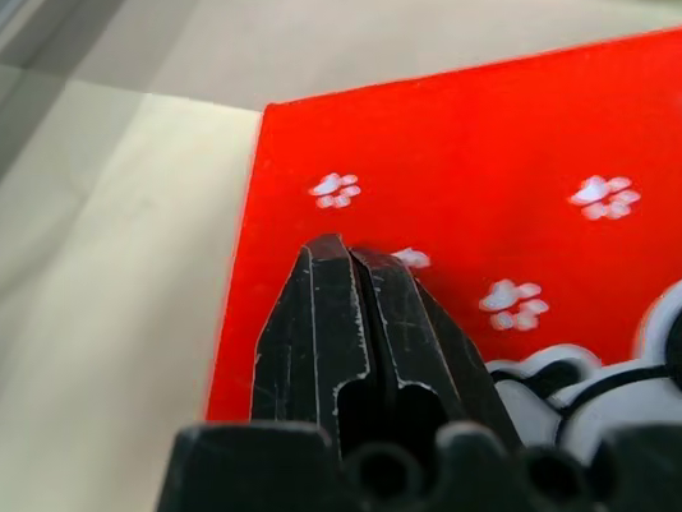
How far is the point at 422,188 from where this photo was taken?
120 millimetres

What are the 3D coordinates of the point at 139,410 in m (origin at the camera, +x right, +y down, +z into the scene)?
(-0.076, 0.058, 0.188)

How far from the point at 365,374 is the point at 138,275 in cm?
18.6

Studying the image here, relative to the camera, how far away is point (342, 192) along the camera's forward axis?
0.12 metres

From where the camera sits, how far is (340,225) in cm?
12.0

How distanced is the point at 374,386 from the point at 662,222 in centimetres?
7.4

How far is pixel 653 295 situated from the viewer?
0.10m

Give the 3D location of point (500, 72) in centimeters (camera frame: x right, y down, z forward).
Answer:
(3.9, -4.5, 12.5)

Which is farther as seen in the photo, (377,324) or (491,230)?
(491,230)

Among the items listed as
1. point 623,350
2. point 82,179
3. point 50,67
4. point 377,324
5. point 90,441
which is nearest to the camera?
point 377,324

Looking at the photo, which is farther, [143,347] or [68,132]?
[68,132]

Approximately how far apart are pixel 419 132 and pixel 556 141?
0.03 m

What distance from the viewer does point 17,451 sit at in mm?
189

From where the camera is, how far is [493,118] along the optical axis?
4.79 inches

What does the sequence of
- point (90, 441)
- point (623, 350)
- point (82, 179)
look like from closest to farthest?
point (623, 350), point (90, 441), point (82, 179)

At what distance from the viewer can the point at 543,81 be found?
0.12 metres

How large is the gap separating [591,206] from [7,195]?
294mm

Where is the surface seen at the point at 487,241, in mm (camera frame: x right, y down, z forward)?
(31, -3, 110)

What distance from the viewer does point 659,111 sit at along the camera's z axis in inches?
4.39

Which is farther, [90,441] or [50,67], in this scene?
[50,67]

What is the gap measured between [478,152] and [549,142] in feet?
0.05

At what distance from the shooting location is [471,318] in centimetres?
10.2

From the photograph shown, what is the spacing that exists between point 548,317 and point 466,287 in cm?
1.6
